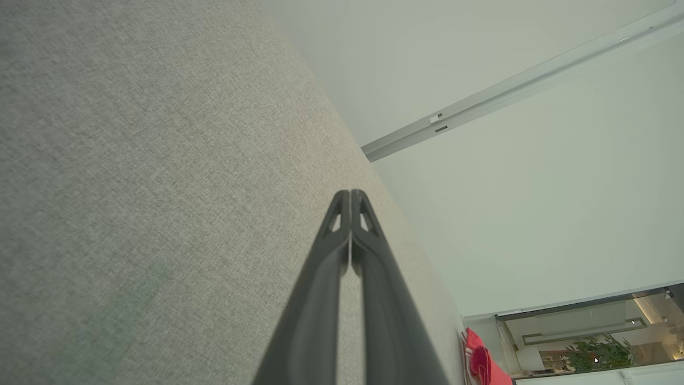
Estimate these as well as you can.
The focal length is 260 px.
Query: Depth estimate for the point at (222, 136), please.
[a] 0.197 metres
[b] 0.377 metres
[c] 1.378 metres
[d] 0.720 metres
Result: [a] 0.197 metres
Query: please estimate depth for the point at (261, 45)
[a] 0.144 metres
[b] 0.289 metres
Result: [b] 0.289 metres
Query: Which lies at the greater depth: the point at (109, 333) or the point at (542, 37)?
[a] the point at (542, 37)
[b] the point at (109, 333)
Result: [a] the point at (542, 37)
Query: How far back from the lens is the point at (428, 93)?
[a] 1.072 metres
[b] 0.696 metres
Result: [b] 0.696 metres
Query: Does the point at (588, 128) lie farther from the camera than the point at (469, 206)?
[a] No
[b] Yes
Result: [a] No
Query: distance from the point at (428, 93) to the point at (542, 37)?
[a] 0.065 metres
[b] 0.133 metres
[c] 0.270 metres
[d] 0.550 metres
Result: [c] 0.270 metres
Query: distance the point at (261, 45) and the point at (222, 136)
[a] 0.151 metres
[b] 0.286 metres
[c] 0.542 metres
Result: [a] 0.151 metres
